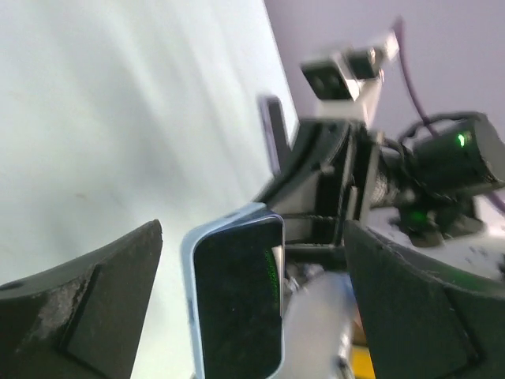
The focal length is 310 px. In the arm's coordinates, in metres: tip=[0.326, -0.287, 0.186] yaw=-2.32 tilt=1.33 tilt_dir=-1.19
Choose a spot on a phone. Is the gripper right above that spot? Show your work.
Phone: at (232, 254)
Where the gripper would land: (57, 237)
Error right in the picture ≈ 0.039 m
Error up in the picture ≈ -0.013 m
Picture right, in the arm's axes = (cos(yaw), sin(yaw)) = (cos(-2.32), sin(-2.32)) = (-0.681, -0.732)
Picture up, in the arm's axes = (-sin(yaw), cos(yaw)) = (0.732, -0.681)
Move = error right × picture right + error up × picture up = 0.039 × (-0.681, -0.732) + (-0.013) × (0.732, -0.681) = (-0.036, -0.020) m
Target = tip + move = (0.326, -0.287) + (-0.036, -0.020) = (0.290, -0.307) m
Distance to move = √((-0.036)² + (-0.020)²) = 0.041 m
Lined up (within 0.02 m)? 0.041 ≥ 0.02, so no
